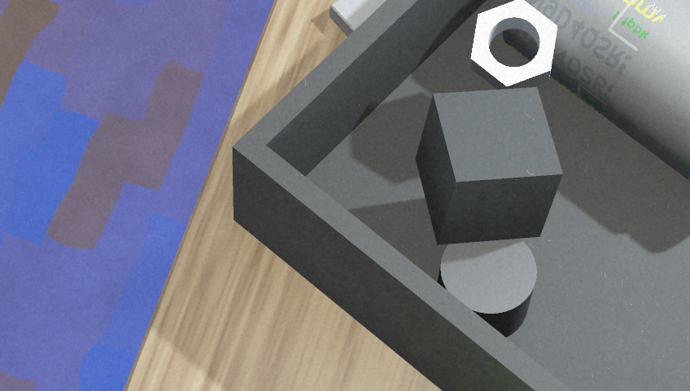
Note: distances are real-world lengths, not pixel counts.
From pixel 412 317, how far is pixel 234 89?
83.8 centimetres

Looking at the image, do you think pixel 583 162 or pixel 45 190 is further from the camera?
pixel 45 190

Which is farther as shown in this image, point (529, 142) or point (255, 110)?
point (255, 110)

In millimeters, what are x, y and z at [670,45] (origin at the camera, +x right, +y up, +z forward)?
(156, 72, 1015)

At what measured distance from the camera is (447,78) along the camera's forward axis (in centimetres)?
109.2

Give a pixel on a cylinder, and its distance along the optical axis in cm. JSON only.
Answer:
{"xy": [491, 279], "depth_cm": 100.1}

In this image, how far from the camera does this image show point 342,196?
1.057 m

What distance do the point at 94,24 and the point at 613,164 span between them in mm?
833

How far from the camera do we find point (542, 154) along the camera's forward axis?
978 millimetres

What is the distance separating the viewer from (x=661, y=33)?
1.017 m

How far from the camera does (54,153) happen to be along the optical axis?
1757 millimetres

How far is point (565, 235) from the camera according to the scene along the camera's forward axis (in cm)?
105.2

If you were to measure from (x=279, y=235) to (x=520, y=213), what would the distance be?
0.118m

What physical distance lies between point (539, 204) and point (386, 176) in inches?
4.01

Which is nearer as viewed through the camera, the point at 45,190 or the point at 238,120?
the point at 238,120

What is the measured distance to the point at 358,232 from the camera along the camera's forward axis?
0.968 meters

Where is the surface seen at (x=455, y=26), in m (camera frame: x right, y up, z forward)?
(0.057, 0.088, 1.100)

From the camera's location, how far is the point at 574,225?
3.461 ft
